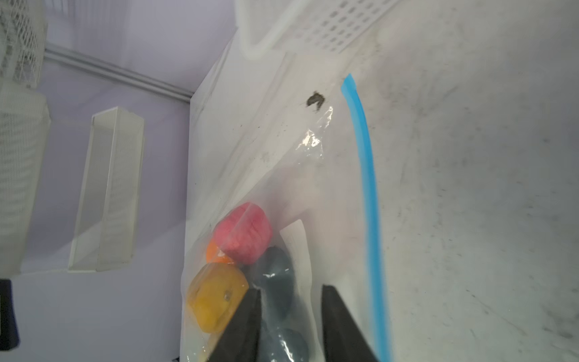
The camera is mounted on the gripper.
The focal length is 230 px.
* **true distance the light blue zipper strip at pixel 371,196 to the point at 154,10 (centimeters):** 57.9
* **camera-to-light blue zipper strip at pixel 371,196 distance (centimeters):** 21.8
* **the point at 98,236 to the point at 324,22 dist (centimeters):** 64.2
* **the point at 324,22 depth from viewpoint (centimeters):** 20.1
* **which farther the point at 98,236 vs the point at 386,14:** point at 98,236
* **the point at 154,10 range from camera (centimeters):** 47.3
